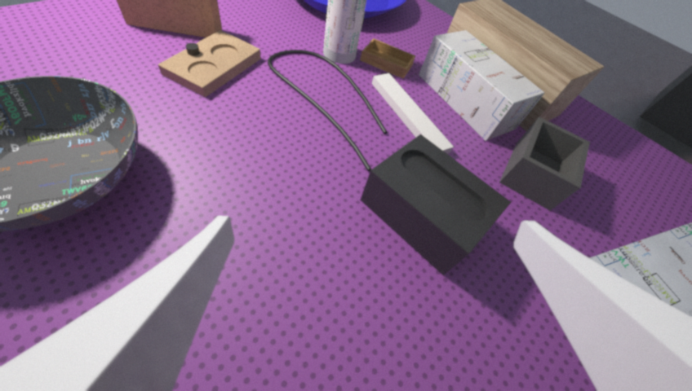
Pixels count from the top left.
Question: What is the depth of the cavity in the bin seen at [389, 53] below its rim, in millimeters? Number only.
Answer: 13

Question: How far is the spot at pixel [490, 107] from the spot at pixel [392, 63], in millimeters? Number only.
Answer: 149

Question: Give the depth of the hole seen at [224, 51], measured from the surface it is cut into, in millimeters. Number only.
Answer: 4

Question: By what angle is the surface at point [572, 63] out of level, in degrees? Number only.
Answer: 0

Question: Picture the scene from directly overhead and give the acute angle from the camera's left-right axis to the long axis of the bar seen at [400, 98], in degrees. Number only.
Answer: 62

